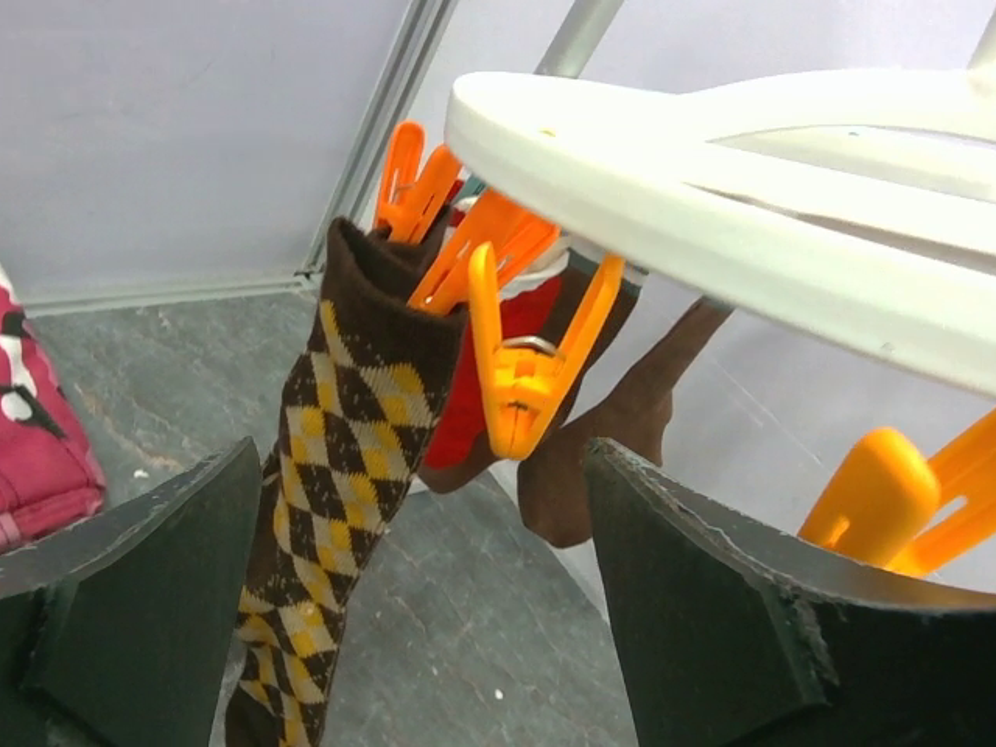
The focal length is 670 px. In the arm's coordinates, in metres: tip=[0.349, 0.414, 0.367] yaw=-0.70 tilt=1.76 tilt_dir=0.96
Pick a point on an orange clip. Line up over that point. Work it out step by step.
Orange clip: pixel (523, 368)
Spot straight below the gripper: below the image
Gap right in the image ≈ 0.027 m
Gap up in the image ≈ 0.037 m
Image right, in the arm's axes = (cos(yaw), sin(yaw)) = (cos(-0.70), sin(-0.70)) = (0.765, -0.644)
Image up, in the arm's axes = (-sin(yaw), cos(yaw)) = (0.644, 0.765)
Move = gap right · image right + gap up · image up = 0.027 · (0.765, -0.644) + 0.037 · (0.644, 0.765) = (0.044, 0.011) m
Goal = tip + move = (0.349, 0.414) + (0.044, 0.011) = (0.393, 0.425) m
Length of the move = √(0.044² + 0.011²) = 0.045 m
Lined up before the move (within 0.02 m)? 0.045 ≥ 0.02, so no
